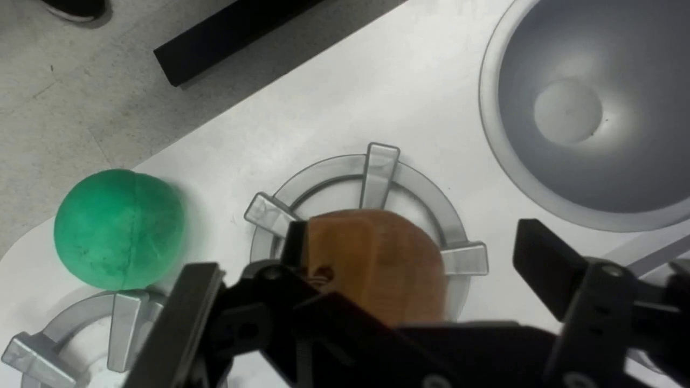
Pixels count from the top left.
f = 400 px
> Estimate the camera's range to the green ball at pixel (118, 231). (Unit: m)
The depth is 0.197 meters.
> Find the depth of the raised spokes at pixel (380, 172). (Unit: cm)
Roughly 22.8 centimeters from the viewpoint.
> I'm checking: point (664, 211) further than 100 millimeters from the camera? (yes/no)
Yes
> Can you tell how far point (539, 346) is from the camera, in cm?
Close to 8.9 centimeters.
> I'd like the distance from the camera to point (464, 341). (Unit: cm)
Maybe 9.1 centimeters.
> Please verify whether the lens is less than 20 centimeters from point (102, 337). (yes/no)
No
